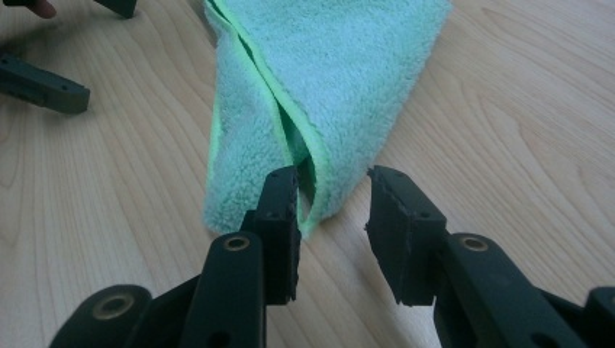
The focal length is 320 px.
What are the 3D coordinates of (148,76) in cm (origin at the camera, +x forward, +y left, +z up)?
(20.5, 10.3, 6.4)

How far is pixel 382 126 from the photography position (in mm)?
125

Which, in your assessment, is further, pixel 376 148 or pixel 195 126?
pixel 195 126

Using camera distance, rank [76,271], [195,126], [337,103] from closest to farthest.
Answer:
[337,103]
[76,271]
[195,126]

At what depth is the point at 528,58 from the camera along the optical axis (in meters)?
0.167

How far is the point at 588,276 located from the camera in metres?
0.113

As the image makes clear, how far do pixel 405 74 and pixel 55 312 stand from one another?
18.5 cm

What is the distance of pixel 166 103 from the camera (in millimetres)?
190

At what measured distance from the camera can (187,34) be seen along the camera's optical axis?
222 mm

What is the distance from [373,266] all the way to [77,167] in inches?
6.58

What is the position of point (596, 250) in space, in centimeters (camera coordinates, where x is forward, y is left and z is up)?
(11.7, -10.8, -2.9)

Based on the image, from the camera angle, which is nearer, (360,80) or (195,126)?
(360,80)

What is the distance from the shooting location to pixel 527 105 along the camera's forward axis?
0.500 ft

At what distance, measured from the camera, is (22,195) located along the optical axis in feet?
0.560

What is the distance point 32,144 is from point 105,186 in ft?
0.225

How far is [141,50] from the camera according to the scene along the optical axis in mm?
221

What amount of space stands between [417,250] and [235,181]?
0.208 feet
